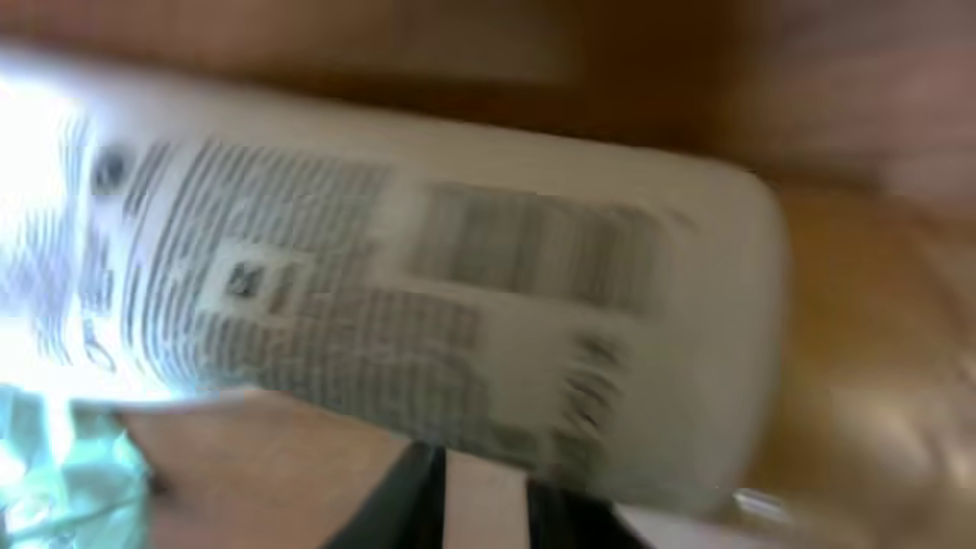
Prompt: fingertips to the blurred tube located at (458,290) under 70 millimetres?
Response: yep

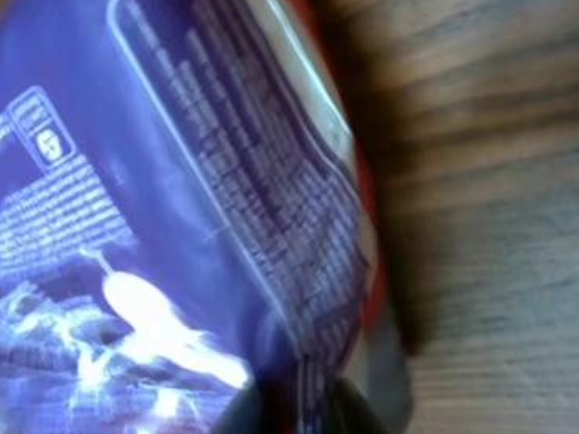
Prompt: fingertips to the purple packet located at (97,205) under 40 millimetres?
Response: nope

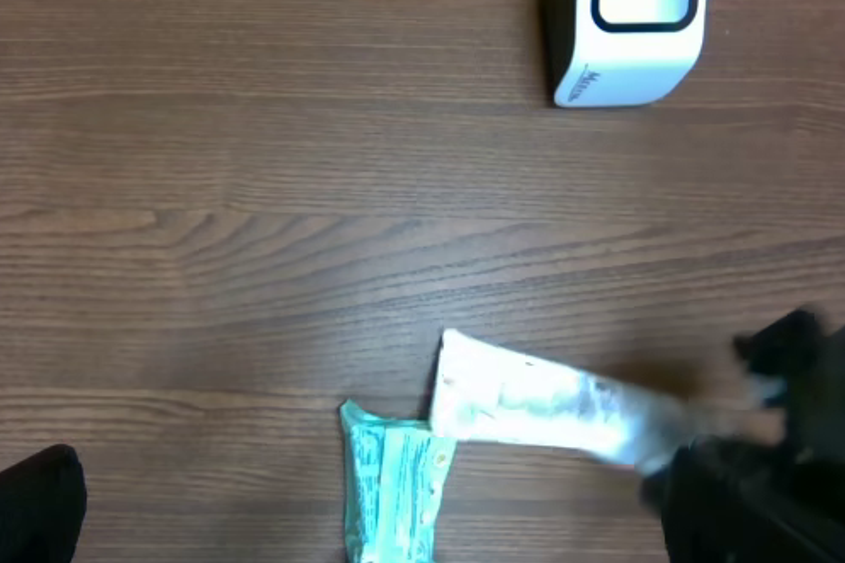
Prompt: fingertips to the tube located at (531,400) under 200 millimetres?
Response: nope

